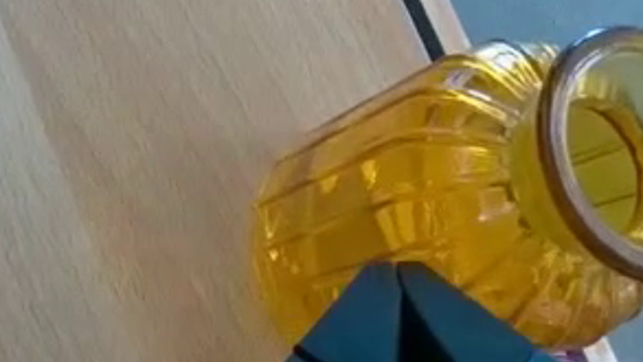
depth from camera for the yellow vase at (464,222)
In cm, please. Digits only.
12.1

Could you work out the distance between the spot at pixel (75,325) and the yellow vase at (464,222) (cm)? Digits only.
10.2

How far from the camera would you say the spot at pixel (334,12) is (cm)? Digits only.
21.2

